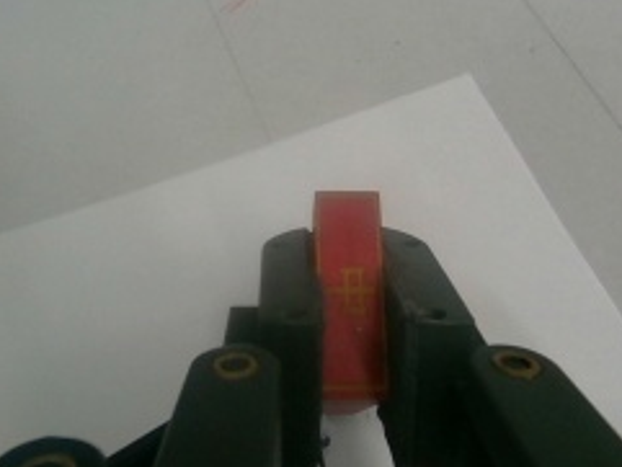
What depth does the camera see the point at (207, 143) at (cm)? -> 15.8 cm.
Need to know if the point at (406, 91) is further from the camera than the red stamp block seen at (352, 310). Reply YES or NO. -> YES.
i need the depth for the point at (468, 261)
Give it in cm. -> 13.9 cm.
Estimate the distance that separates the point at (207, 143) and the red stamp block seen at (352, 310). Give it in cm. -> 8.7 cm.
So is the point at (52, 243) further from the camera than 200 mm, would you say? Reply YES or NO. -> NO.
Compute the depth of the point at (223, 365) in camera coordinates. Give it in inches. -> 2.8 in.
